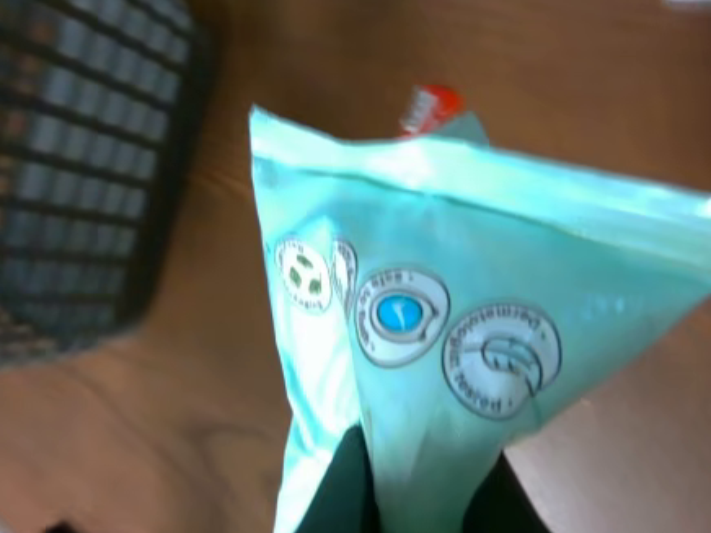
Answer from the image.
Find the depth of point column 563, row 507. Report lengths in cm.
Depth: 32.5cm.
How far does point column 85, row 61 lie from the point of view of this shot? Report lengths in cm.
Point column 85, row 61 sits about 41.5cm away.
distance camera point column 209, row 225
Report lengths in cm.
Point column 209, row 225 sits about 51.6cm away.
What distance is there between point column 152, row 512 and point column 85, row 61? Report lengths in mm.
About 406mm.
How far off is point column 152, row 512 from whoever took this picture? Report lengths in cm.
The depth is 52.5cm.
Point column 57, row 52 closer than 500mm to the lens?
yes
